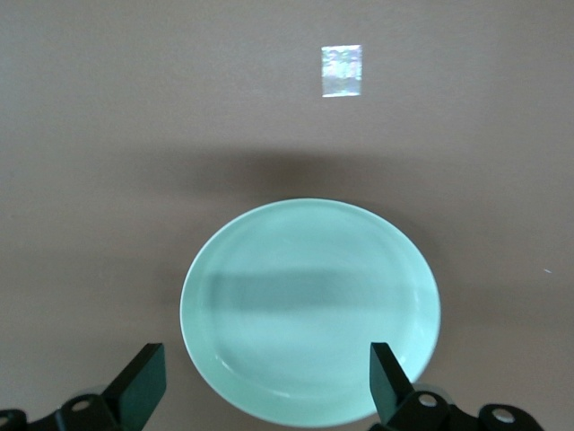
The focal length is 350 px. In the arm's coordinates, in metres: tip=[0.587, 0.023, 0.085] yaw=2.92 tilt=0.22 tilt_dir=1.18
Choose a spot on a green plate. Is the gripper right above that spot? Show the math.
Green plate: at (301, 282)
Where the gripper would land: (280, 265)
Error right in the picture ≈ 0.015 m
Error up in the picture ≈ -0.014 m
Picture right, in the arm's axes = (cos(yaw), sin(yaw)) = (cos(2.92), sin(2.92)) = (-0.976, 0.220)
Picture up, in the arm's axes = (-sin(yaw), cos(yaw)) = (-0.220, -0.976)
Move = error right × picture right + error up × picture up = 0.015 × (-0.976, 0.220) + (-0.014) × (-0.220, -0.976) = (-0.012, 0.017) m
Target = tip + move = (0.587, 0.023) + (-0.012, 0.017) = (0.575, 0.040) m
Length of the move = √((-0.012)² + 0.017²) = 0.021 m
Lined up (within 0.02 m)? 0.021 ≥ 0.02, so no
